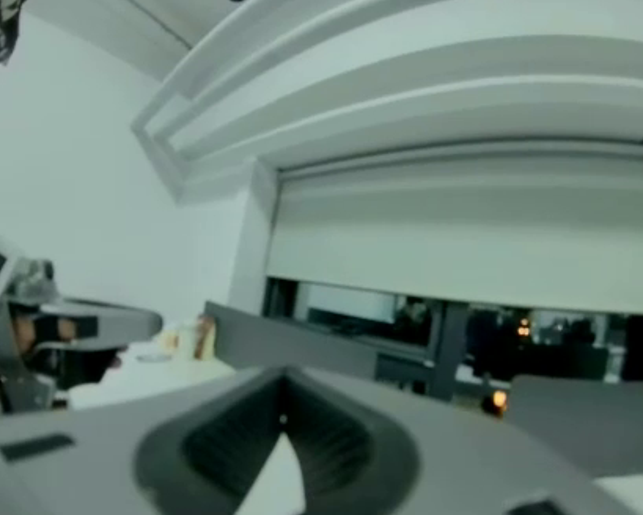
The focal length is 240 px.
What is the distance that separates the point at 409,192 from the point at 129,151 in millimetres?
1707

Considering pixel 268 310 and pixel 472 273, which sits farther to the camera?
pixel 268 310

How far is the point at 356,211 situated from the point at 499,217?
567 mm

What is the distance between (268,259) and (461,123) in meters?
1.078

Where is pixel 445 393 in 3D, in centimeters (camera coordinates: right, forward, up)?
(45.7, 75.3, -48.0)

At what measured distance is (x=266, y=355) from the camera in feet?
2.569

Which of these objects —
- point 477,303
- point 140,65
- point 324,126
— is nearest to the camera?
point 477,303

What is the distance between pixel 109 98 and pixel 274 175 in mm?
1289

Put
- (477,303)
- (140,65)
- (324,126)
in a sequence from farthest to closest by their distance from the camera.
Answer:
(140,65)
(324,126)
(477,303)

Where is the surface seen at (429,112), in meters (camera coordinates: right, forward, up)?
(0.394, 0.735, 0.503)

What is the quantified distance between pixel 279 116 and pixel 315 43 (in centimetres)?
46.6

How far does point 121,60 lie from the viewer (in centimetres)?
100.2

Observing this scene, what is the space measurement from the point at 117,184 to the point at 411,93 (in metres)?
1.699

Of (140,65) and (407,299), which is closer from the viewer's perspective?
(407,299)

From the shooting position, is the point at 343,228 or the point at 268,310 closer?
the point at 343,228

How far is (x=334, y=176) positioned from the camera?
3.756 feet

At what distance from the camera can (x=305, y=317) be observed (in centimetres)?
126.9

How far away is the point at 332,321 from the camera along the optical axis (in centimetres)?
114.2

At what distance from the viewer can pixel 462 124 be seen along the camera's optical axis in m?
0.749

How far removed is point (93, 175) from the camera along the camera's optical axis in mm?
992

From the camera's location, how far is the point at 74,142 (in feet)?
2.813

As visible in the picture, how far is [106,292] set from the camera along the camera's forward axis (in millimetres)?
1090

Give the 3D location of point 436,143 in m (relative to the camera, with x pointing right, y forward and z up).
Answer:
(0.479, 0.885, 0.458)
